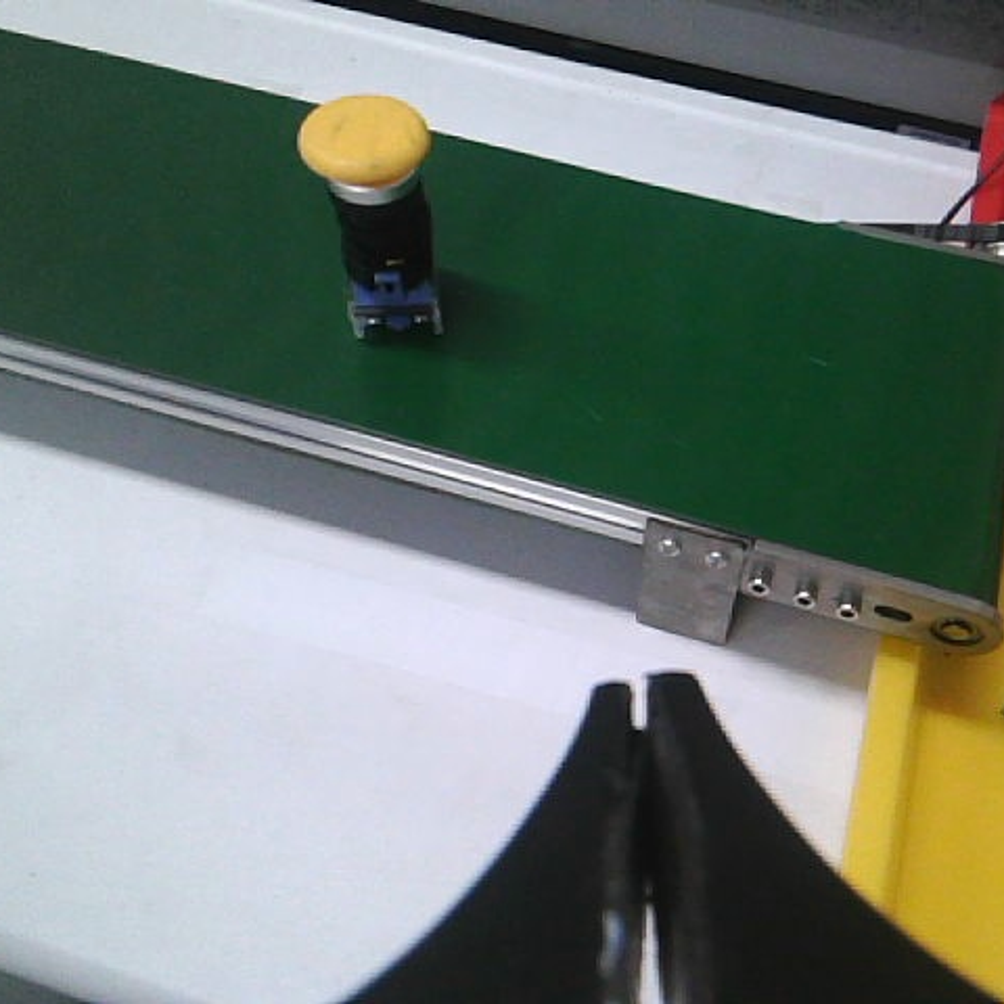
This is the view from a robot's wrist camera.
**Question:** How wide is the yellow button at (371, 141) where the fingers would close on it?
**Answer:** 37mm

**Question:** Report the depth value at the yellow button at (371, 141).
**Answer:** 299mm

